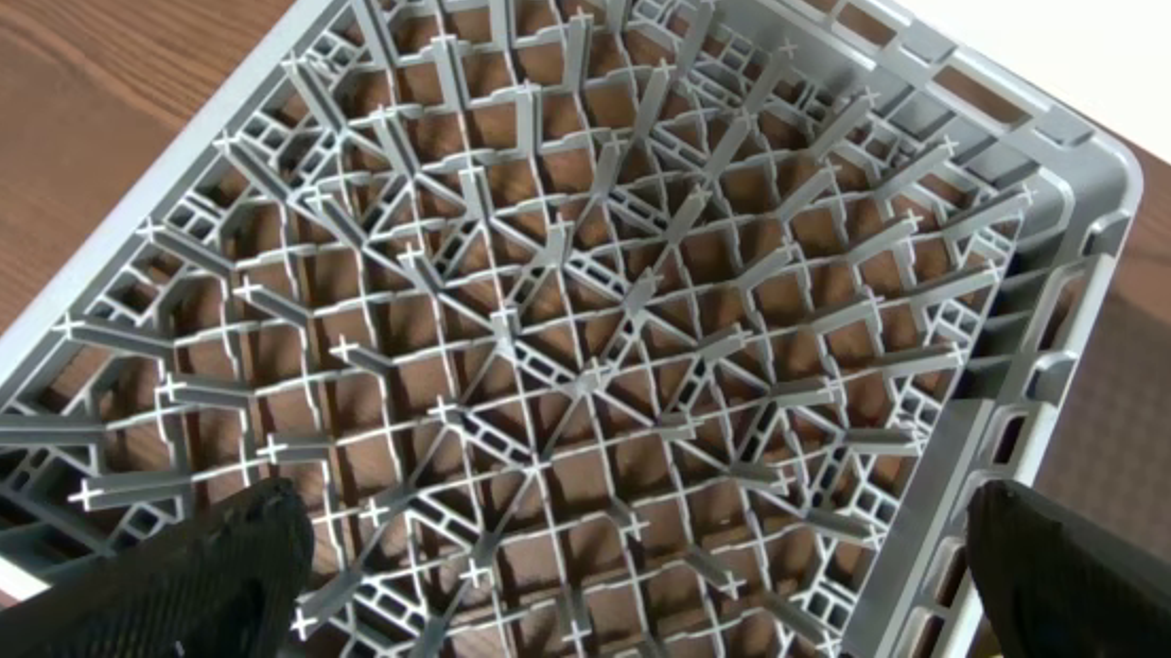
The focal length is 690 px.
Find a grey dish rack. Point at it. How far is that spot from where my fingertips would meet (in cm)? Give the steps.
Where the fingertips would meet: at (625, 521), depth ≈ 9.5 cm
Grey dish rack: at (601, 264), depth ≈ 43.5 cm
Ahead = object depth - fingertip depth = 43.5 - 9.5 = 34.0 cm
Right of the fingertips ≈ -1.9 cm
Down from the fingertips ≈ -4.2 cm
Distance = √(ahead² + right² + down²) = √(34.0² + (-1.9)² + (-4.2)²) = 34.3 cm
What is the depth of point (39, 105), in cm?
41.4
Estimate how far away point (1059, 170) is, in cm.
43.6
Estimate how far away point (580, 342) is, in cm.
42.1
